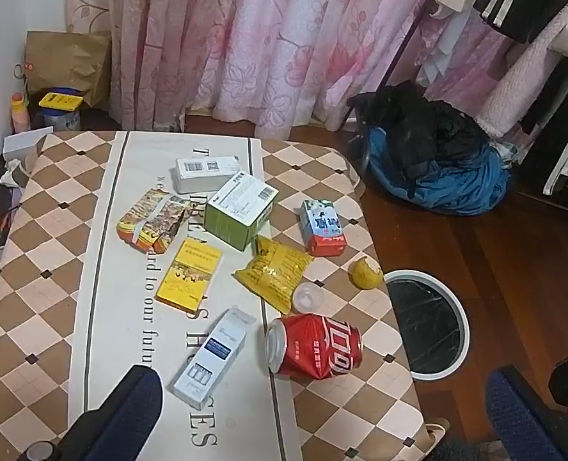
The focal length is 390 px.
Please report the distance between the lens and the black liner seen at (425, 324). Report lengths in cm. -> 87.0 centimetres
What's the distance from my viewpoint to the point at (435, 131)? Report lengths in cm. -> 122.3 centimetres
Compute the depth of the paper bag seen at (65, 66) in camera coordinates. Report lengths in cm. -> 104.8 centimetres
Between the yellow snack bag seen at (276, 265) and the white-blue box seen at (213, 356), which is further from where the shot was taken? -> the yellow snack bag
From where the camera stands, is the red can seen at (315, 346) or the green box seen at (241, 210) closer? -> the red can
